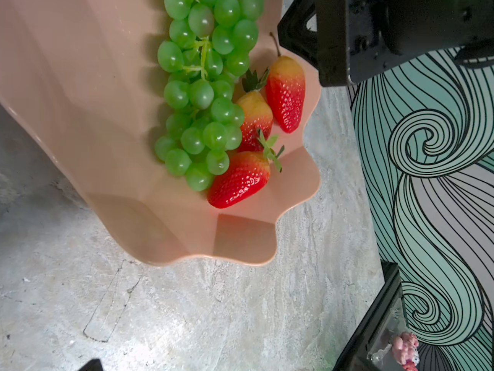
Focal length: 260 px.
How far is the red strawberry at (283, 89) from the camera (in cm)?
23.5
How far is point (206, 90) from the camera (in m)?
0.19
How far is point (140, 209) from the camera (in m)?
0.16
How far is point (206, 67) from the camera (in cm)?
20.3
